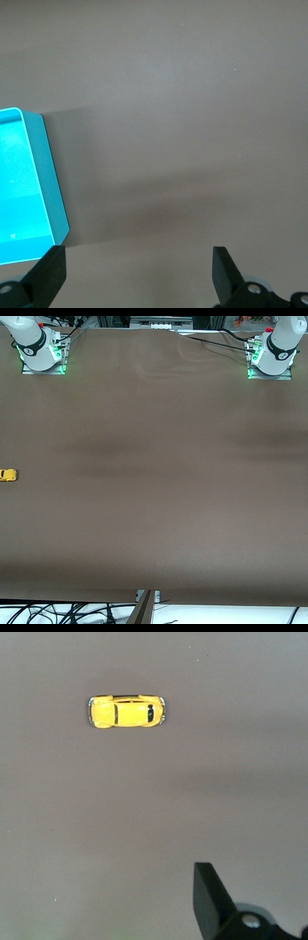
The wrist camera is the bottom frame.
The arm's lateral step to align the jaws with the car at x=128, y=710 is 2.9 cm right.
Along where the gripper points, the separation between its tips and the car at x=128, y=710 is 33.4 cm.
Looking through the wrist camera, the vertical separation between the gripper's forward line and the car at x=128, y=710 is 6.8 cm up.
